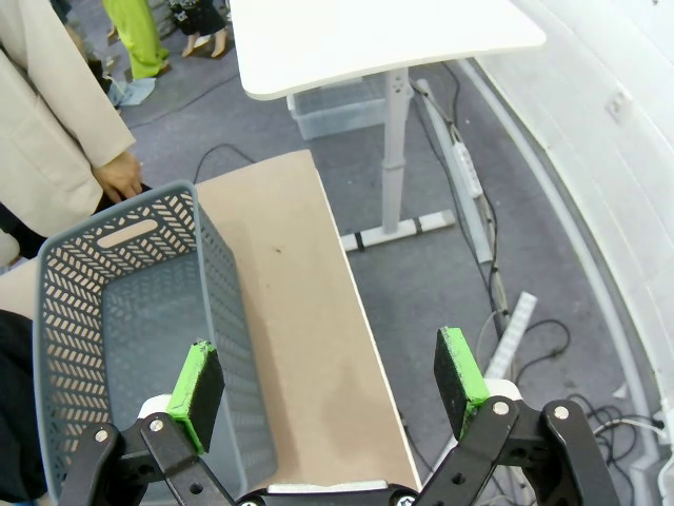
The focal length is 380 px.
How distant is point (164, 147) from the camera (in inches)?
69.46

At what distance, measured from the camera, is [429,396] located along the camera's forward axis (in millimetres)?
1203

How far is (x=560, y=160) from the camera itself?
135.0cm

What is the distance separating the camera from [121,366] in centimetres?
41.5

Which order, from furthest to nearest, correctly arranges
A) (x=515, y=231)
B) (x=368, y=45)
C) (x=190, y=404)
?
(x=515, y=231) > (x=368, y=45) > (x=190, y=404)

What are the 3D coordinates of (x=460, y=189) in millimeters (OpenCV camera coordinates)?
(499, -288, 1476)

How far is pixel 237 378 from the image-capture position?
1.044ft

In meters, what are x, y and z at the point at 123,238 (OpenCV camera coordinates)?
(-0.304, -0.031, 0.490)

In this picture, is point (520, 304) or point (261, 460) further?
point (520, 304)

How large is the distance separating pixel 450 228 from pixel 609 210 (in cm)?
62.5

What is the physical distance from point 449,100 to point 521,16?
3.666 ft

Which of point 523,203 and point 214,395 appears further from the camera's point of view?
point 523,203

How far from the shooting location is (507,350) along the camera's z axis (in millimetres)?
1215

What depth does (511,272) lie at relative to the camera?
1.335m

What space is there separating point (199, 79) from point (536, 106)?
178.2 cm

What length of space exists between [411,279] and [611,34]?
110.0cm

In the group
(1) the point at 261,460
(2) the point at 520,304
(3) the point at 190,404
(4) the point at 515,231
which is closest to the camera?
(3) the point at 190,404

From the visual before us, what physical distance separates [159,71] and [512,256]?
2.227 m

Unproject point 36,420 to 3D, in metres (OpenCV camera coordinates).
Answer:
(-0.432, 0.229, 0.392)

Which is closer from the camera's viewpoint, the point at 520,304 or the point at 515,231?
the point at 520,304

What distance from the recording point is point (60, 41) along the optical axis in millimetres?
432

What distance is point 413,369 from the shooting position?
1244mm

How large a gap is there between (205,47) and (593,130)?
2148mm
